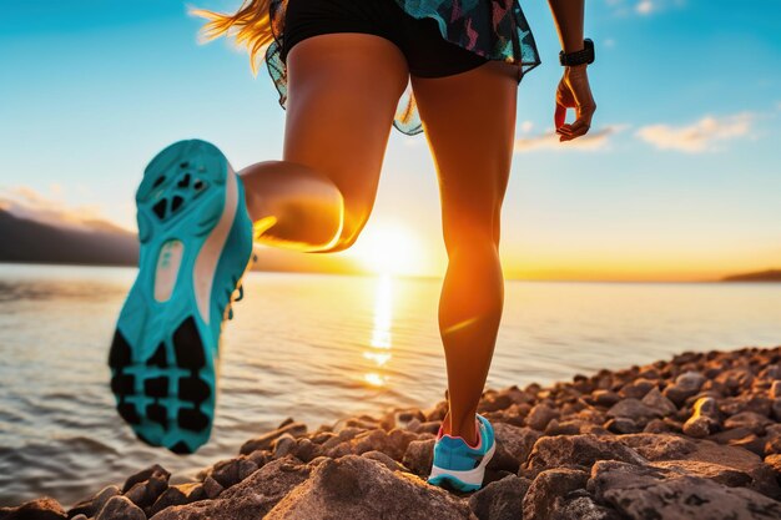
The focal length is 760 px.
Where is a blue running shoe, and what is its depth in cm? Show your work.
Position in the image: (181, 294)
Edge pixels: (159, 444), (201, 142)
Size in the image = sqrt((201 - 159)^2 + (444 - 142)^2) = 305 px
Real size: about 26.0 cm
Depth = focal length * real size / size in the image = 760 * 26.0 / 305 = 64.8 cm
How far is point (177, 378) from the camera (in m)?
0.628
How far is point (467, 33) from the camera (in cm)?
87.5
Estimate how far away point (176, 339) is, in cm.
63.0
